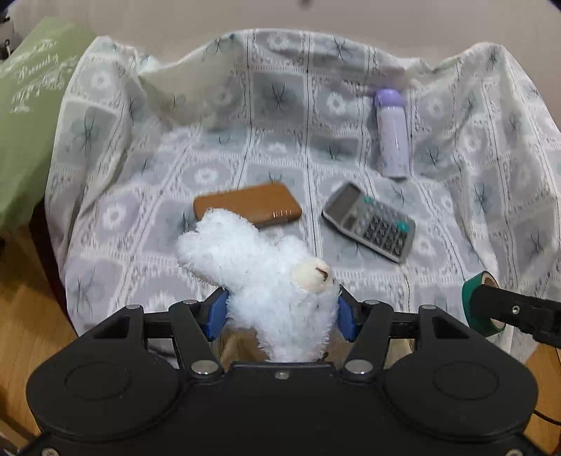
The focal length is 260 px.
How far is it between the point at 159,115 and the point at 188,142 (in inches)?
4.14

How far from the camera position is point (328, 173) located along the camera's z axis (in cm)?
48.6

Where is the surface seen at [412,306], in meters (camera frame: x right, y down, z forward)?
(0.165, 0.098, 0.291)

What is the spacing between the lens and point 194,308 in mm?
103

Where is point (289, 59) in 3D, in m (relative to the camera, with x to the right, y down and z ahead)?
(0.014, -0.328, 0.433)

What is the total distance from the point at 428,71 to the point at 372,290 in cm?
48.5

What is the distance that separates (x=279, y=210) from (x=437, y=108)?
416 millimetres

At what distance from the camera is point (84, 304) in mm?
242

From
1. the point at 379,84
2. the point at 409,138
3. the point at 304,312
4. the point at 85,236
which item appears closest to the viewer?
the point at 304,312

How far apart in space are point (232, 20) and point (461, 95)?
51.4 cm

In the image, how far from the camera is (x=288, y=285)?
11.6 cm

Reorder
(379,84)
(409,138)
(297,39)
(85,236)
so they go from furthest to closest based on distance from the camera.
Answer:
(409,138), (379,84), (297,39), (85,236)

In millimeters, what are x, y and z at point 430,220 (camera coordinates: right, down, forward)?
(266, -14, 415)

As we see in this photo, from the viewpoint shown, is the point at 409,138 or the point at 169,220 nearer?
the point at 169,220

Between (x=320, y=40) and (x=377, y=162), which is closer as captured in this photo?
(x=320, y=40)

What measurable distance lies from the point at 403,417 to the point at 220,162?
1.559 feet

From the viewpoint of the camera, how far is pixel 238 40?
0.395 m

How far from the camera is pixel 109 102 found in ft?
1.113

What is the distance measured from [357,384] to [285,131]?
0.535m

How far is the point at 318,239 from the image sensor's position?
358 millimetres

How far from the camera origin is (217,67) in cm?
43.3

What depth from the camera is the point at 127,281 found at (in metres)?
0.270

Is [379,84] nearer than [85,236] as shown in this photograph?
No
